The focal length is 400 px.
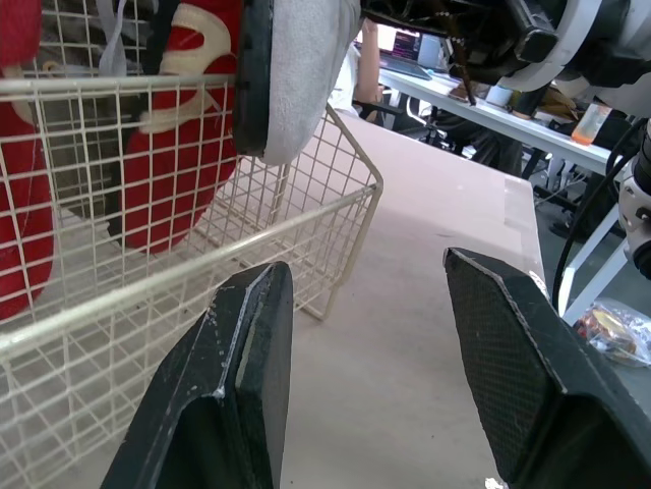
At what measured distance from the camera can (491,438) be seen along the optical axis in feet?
0.246

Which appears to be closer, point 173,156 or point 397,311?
point 173,156

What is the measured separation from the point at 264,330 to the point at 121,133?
15.0 centimetres

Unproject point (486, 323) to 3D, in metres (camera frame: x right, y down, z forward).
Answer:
(0.030, 0.015, 0.076)

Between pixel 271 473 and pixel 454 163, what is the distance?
659 mm

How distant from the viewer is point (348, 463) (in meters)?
0.206

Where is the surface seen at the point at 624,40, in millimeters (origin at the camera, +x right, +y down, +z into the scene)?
(134, -92, 181)

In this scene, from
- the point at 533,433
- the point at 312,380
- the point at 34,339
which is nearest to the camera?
the point at 533,433

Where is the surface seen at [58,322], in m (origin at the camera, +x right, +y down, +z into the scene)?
(-0.071, 0.021, 0.104)

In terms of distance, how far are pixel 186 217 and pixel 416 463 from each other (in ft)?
0.604

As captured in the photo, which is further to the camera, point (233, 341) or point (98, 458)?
point (98, 458)

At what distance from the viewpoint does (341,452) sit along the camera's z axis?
210mm

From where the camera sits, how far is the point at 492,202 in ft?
1.846

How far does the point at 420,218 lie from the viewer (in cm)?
47.0

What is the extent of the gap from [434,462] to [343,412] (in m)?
0.056

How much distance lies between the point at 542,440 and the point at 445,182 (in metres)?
0.549

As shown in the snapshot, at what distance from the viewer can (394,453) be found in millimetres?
217

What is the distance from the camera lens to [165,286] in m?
0.130

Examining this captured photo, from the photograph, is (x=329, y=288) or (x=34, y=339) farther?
(x=329, y=288)

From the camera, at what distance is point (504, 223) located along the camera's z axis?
1.681 ft

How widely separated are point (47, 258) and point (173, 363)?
150mm

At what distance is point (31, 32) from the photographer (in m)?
0.128

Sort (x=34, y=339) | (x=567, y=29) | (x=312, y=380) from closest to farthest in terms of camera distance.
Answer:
(x=34, y=339) → (x=567, y=29) → (x=312, y=380)
